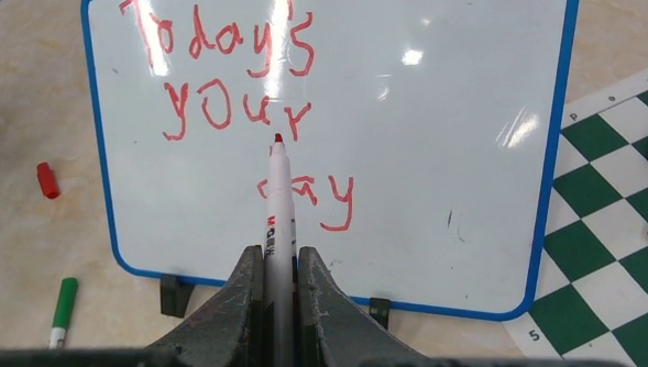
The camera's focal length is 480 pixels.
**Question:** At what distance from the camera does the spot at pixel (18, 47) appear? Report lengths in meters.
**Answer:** Roughly 0.580 meters from the viewpoint.

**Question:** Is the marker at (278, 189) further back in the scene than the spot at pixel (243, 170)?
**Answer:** no

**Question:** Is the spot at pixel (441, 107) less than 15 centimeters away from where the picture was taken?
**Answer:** no

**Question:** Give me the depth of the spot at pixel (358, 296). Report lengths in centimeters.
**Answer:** That's 32.2 centimeters.

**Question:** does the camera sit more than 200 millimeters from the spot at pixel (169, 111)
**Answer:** yes

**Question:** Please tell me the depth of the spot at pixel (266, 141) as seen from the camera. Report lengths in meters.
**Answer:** The camera is 0.305 meters from the spot at pixel (266, 141).

